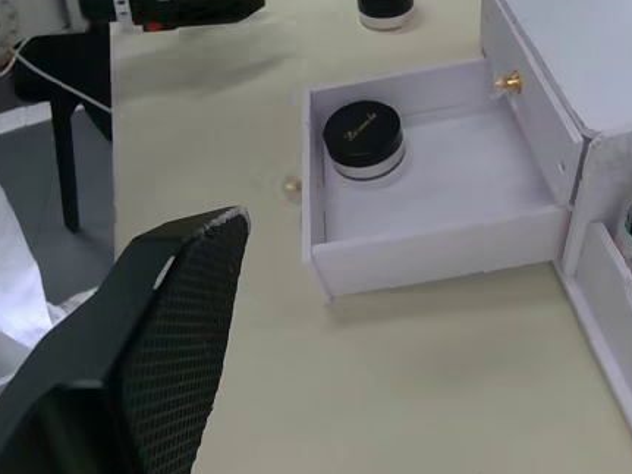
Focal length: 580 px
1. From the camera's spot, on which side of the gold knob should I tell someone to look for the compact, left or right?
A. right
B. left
B
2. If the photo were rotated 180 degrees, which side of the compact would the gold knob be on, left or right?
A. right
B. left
B
